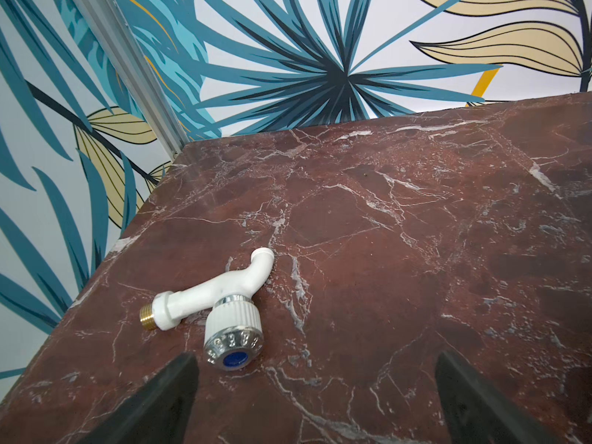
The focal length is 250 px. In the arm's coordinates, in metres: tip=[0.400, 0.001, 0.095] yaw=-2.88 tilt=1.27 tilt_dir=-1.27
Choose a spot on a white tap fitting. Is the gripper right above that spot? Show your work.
White tap fitting: at (233, 327)
Where the gripper would land: (331, 412)
Offset right in the picture ≈ -0.058 m
Offset up in the picture ≈ 0.036 m
Picture right, in the arm's axes = (cos(yaw), sin(yaw)) = (cos(-2.88), sin(-2.88)) = (-0.966, -0.259)
Picture up, in the arm's axes = (-sin(yaw), cos(yaw)) = (0.259, -0.966)
Move = offset right * picture right + offset up * picture up = -0.058 * (-0.966, -0.259) + 0.036 * (0.259, -0.966) = (0.065, -0.020) m
Goal = tip + move = (0.400, 0.001) + (0.065, -0.020) = (0.465, -0.019) m
Length of the move = sqrt(0.065^2 + (-0.020)^2) = 0.068 m
Lined up (within 0.02 m)? 0.068 >= 0.02, so no
